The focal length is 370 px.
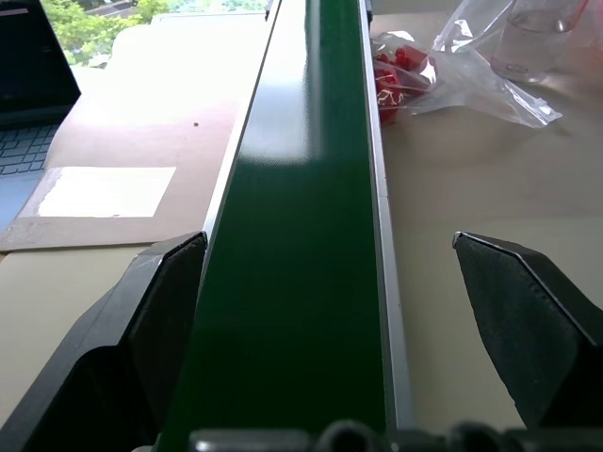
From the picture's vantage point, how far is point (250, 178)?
18.2cm

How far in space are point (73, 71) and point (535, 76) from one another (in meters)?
0.51

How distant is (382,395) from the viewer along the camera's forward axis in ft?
0.38

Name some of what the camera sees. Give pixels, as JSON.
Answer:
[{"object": "green conveyor belt", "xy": [301, 236]}]

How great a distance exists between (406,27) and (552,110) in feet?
0.61

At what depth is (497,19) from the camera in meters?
0.36

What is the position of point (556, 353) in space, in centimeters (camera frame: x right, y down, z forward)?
(4.4, 2.2, 6.4)

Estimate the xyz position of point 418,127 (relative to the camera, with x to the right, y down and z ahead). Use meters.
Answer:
(0.104, -0.089, 0.328)

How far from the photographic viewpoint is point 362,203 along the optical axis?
169mm

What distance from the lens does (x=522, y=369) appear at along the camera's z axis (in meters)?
0.07

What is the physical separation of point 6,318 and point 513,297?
25.5 centimetres

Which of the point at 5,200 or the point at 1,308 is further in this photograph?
the point at 5,200

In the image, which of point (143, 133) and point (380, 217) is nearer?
point (380, 217)

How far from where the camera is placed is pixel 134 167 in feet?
0.97

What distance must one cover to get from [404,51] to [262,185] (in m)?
0.23

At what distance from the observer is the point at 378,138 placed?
206 millimetres

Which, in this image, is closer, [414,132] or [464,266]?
[464,266]

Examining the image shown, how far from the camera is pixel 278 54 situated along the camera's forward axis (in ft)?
0.91
